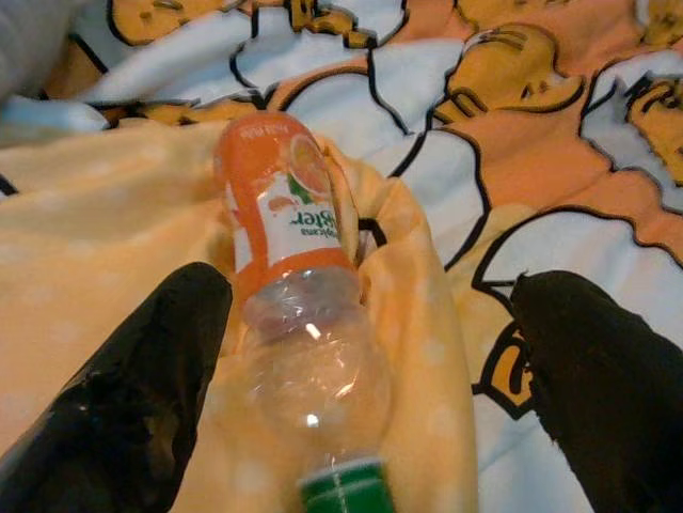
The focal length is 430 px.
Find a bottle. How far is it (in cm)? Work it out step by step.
Pixel: (316, 363)
Opposite edges: (244, 337), (358, 301)
Size in the image = √((358 - 244)² + (337 - 301)²) = 120 px
True size ≈ 4.9 cm
Depth = focal length · true size / size in the image = 430 · 4.9 / 120 = 17.6 cm
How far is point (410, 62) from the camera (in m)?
0.352
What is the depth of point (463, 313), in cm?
23.7
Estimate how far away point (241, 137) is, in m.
0.201
